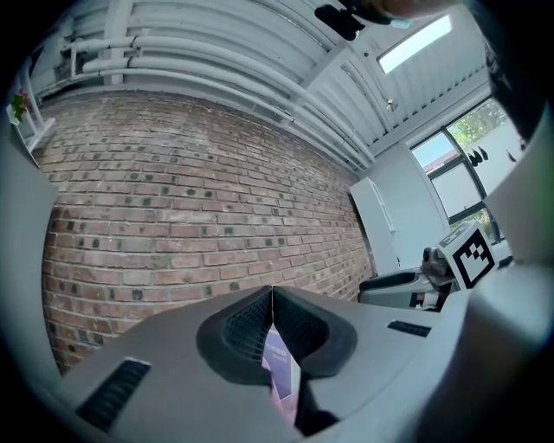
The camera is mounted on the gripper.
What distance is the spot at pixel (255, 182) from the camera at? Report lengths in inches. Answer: 29 in
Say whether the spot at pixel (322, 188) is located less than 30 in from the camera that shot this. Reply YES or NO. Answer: NO
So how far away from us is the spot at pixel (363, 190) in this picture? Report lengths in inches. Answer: 52 in
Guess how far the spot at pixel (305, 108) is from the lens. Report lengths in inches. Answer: 44 in
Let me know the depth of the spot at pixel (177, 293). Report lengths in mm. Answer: 364 mm
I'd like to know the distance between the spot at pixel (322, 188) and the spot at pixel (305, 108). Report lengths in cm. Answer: 91 cm
